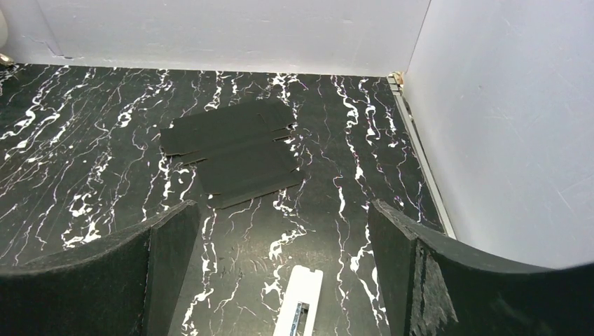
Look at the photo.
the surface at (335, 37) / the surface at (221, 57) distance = 26 centimeters
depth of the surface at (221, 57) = 69 centimeters
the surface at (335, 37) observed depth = 66 centimeters
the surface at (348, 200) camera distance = 47 centimeters
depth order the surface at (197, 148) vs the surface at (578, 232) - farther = the surface at (197, 148)
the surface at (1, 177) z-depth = 46 centimeters
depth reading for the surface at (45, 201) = 44 centimeters
